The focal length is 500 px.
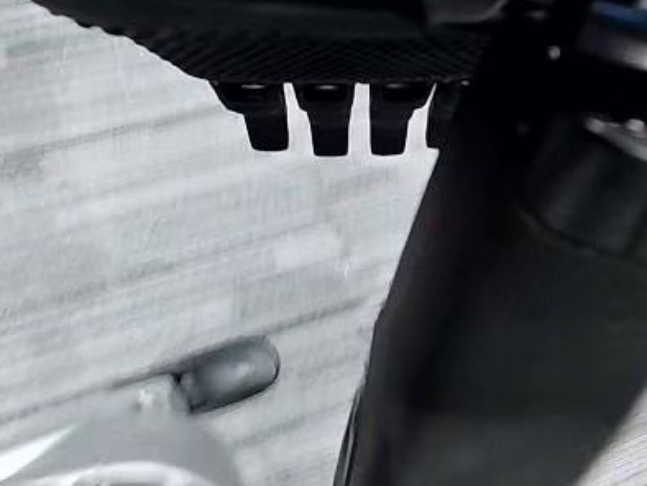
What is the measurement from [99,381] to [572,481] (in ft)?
1.937

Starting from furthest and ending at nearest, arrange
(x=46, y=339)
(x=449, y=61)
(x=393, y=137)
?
1. (x=46, y=339)
2. (x=393, y=137)
3. (x=449, y=61)

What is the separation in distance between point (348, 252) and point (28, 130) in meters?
0.403

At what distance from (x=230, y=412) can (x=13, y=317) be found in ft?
0.845

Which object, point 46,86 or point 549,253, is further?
point 46,86

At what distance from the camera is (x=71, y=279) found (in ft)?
1.908

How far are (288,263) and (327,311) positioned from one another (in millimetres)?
75

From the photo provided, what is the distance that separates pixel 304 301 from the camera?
23.93 inches

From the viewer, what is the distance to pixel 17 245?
1.913 feet

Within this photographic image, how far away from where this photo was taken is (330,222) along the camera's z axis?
2.050 feet

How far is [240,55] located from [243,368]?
0.546 m

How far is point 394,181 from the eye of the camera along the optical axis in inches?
25.29

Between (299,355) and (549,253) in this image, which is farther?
(299,355)

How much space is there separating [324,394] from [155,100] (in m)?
0.414

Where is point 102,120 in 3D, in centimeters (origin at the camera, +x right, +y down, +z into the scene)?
(-26.5, -14.8, 61.8)

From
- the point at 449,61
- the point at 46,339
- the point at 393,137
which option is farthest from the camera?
the point at 46,339

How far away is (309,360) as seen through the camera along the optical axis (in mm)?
600

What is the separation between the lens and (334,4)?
0.052 metres

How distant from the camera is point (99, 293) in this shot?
0.582 meters

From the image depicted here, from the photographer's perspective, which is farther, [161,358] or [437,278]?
[161,358]

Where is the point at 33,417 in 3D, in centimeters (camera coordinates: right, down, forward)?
(-30.6, 18.5, 56.1)

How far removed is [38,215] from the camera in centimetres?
59.0

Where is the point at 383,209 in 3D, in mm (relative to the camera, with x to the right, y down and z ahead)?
(79, -43, 635)
